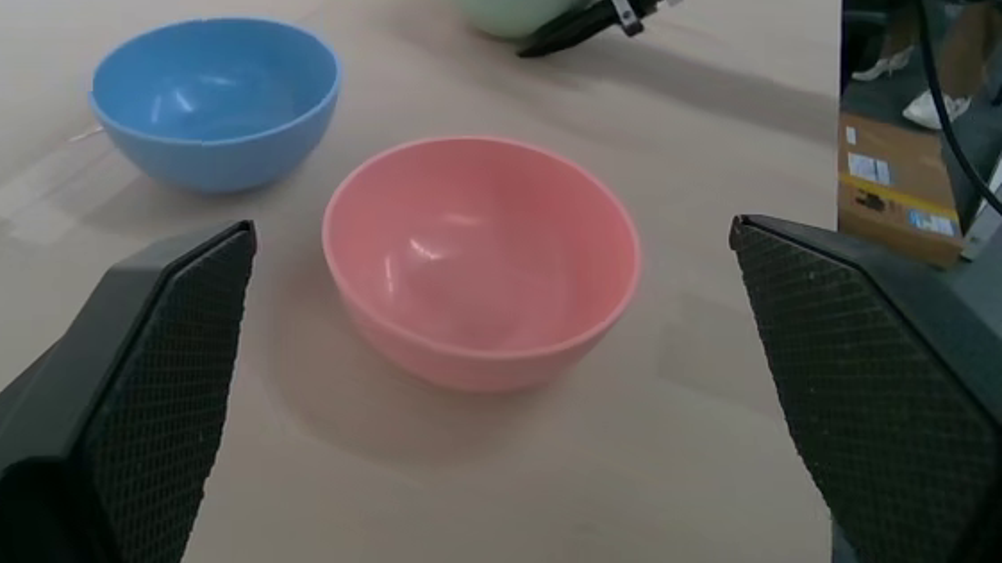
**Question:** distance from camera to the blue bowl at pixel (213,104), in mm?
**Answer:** 421 millimeters

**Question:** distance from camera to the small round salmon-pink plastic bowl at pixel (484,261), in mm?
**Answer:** 344 millimeters

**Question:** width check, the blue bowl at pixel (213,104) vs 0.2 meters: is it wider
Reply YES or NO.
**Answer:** NO

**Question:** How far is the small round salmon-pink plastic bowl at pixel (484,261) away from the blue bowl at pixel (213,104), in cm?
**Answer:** 19.4 centimeters

